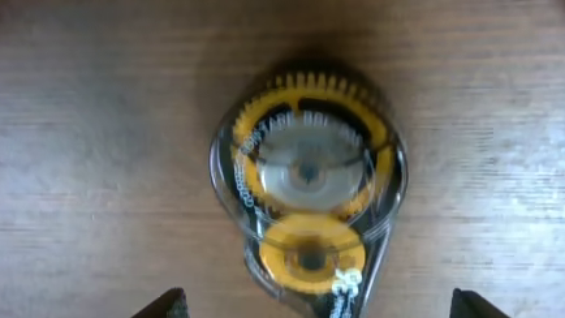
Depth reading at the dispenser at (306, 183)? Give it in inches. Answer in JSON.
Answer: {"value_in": 4.0}
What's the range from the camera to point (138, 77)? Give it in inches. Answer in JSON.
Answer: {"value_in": 4.3}
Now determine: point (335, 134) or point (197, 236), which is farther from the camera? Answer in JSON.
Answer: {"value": "point (197, 236)"}
